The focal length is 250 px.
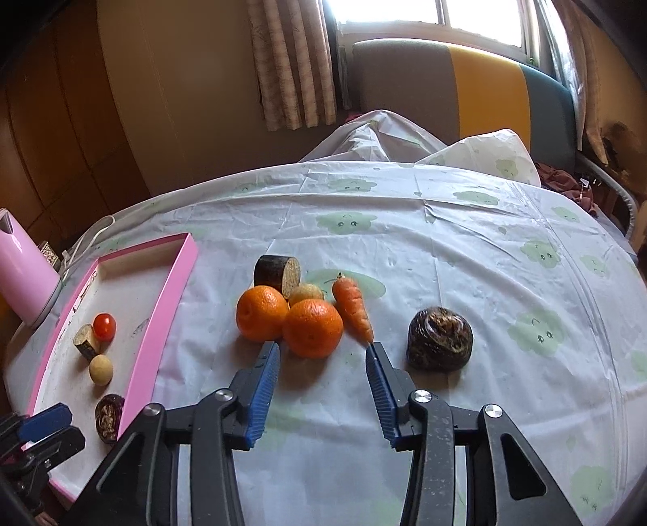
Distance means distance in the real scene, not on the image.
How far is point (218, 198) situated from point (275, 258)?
0.797 feet

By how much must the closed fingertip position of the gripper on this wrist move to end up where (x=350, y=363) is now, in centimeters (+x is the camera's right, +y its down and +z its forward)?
(1.8, 1.8, 3.0)

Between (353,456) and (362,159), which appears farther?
(362,159)

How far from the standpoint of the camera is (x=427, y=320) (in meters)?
0.148

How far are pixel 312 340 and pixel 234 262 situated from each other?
14.5 cm

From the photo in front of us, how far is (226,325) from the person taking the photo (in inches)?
7.68

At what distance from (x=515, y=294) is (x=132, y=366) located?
1.150ft

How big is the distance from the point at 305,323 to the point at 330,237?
0.430 feet

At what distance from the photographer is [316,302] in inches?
6.25

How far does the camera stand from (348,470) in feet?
0.358

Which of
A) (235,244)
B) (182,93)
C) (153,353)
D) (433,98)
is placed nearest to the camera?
(153,353)

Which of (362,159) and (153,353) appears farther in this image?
(362,159)

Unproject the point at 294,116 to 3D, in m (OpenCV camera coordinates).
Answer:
(-0.108, -0.661, 0.829)

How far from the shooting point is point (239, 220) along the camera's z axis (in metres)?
0.311

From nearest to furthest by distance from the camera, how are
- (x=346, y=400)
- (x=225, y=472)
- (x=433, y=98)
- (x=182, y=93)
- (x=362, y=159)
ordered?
(x=225, y=472)
(x=346, y=400)
(x=362, y=159)
(x=433, y=98)
(x=182, y=93)

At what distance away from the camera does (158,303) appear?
0.592 feet

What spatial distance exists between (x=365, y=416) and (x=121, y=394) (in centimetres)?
20.1

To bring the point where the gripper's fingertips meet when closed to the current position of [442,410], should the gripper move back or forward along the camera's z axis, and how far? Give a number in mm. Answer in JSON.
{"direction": "back", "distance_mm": 60}

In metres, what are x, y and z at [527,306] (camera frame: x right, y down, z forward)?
(0.181, 0.021, 0.162)

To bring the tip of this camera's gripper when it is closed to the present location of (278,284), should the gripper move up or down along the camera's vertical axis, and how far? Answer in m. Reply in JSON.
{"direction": "up", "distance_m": 0.035}

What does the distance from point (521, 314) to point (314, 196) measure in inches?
10.94

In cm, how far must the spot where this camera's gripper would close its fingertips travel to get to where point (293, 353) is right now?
4.8

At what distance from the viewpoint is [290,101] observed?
78.0 centimetres

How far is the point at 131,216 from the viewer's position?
0.375 meters

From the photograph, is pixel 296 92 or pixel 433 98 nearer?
pixel 433 98

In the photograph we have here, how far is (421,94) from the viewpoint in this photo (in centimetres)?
67.3

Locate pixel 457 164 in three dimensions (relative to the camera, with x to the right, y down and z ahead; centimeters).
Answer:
(29.8, -26.0, 44.3)
